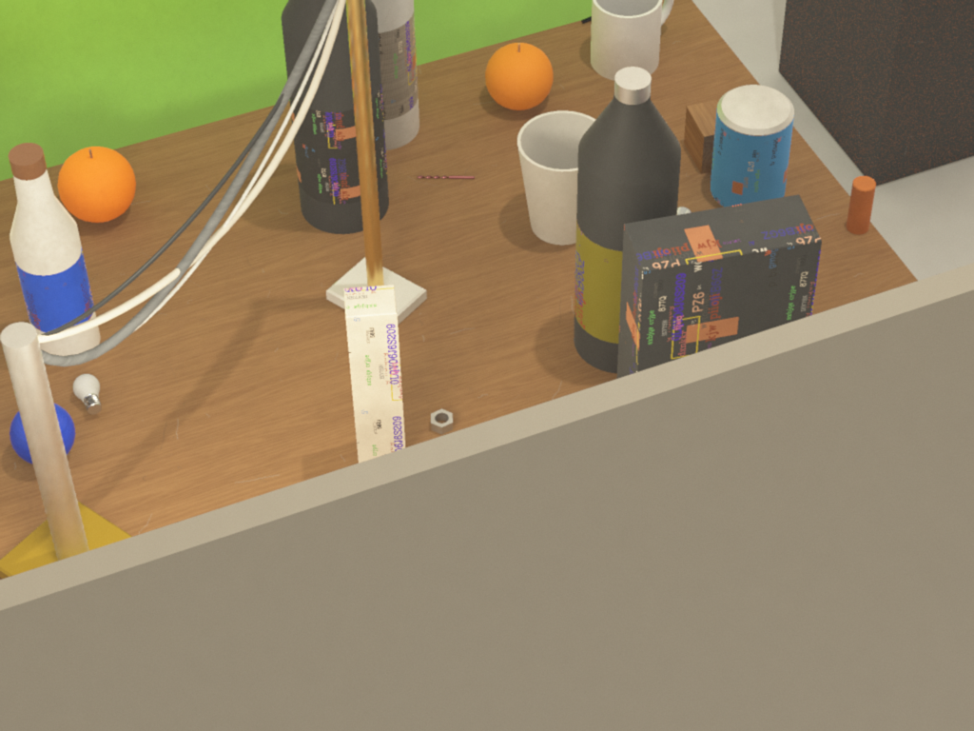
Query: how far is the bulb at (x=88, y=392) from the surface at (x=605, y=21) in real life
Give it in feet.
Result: Roughly 2 feet
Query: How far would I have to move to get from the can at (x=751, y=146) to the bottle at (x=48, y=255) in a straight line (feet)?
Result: Roughly 2 feet
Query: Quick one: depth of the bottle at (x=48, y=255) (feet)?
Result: Roughly 6 feet
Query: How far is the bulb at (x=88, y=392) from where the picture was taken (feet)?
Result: Roughly 6 feet
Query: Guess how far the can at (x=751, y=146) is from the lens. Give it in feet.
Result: Roughly 7 feet
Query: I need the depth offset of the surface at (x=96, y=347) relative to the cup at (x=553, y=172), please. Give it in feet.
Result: Roughly -1 foot
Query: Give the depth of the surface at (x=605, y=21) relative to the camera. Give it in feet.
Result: Roughly 7 feet
